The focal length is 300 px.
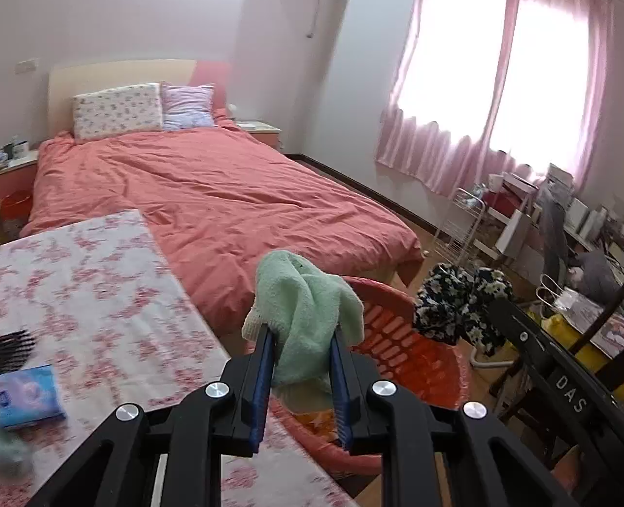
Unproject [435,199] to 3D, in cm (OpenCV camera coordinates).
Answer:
(105.1, -45.8, 237.7)

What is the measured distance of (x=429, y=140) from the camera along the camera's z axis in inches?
87.13

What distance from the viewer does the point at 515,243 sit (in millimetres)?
1501

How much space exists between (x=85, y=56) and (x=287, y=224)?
2049mm

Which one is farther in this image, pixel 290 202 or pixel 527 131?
pixel 527 131

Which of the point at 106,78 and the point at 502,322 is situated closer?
the point at 502,322

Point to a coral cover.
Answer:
(206, 195)

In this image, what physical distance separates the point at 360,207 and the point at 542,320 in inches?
40.96

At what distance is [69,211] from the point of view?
2.732ft

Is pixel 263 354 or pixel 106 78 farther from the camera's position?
pixel 106 78

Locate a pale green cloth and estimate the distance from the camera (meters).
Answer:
[303, 312], 0.109 meters

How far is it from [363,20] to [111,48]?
7.600 ft

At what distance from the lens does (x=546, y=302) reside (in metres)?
0.832

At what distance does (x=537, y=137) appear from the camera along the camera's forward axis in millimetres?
1567

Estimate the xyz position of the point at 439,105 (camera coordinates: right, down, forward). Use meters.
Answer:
(1.052, -1.215, 2.083)

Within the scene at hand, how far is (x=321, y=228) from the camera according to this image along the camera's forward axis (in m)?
1.066

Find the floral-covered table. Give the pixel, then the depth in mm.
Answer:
(85, 292), 284 mm

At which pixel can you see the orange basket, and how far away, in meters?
[405,355], 0.437 meters

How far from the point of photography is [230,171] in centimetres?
141.3

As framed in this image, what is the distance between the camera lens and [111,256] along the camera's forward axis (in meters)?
0.348

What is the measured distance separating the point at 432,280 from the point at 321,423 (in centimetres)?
33.6

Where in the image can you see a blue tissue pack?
[29, 397]
